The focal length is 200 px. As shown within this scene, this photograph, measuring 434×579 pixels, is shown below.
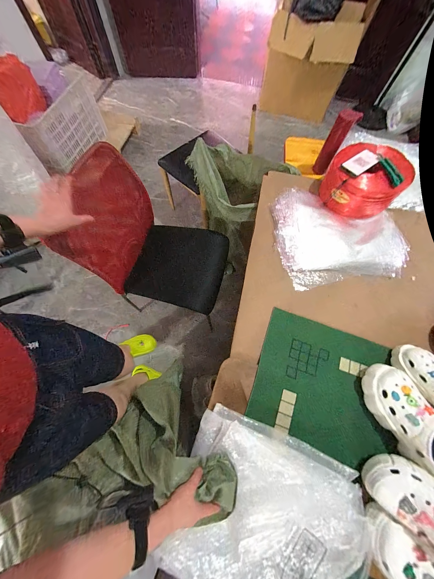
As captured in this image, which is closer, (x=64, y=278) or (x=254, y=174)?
(x=254, y=174)

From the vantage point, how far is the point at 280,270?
726 millimetres

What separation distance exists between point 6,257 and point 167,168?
117.4 centimetres

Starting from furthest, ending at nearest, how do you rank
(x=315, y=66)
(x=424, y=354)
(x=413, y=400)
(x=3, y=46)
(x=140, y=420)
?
(x=315, y=66), (x=3, y=46), (x=140, y=420), (x=424, y=354), (x=413, y=400)

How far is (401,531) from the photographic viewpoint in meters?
0.424

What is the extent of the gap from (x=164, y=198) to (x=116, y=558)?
6.120ft

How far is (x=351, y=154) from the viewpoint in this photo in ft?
2.473

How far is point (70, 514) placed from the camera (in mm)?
569

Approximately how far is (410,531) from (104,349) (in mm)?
846

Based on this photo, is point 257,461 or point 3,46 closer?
point 257,461

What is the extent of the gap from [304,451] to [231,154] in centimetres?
123.0

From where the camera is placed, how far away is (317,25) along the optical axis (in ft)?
5.332

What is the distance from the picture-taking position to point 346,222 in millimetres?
809

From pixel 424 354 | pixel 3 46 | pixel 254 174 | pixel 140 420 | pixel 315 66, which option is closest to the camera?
pixel 424 354

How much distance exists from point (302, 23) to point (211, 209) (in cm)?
180.4

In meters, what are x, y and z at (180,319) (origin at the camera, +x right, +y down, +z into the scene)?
(-0.252, 0.203, 1.363)

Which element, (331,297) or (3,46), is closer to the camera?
(331,297)

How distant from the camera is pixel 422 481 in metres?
0.431

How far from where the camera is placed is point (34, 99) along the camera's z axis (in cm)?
135.7

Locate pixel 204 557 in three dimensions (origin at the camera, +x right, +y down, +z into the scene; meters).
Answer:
(-0.029, 0.593, 0.438)

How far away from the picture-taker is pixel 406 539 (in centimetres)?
41.8

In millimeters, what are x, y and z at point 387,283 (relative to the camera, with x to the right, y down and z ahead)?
(608, -23, 706)

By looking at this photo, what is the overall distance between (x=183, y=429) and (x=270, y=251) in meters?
0.982
